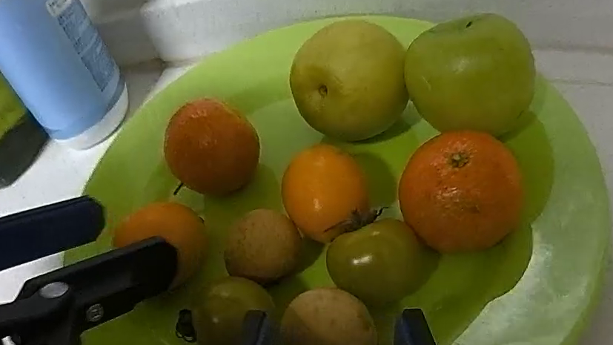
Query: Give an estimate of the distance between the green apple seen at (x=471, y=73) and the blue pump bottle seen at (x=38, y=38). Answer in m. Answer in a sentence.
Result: It's about 0.206 m.
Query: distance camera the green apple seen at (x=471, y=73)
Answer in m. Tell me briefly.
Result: Looks like 0.147 m.
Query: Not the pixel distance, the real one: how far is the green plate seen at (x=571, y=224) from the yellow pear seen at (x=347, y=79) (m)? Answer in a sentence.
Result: I get 0.097 m.
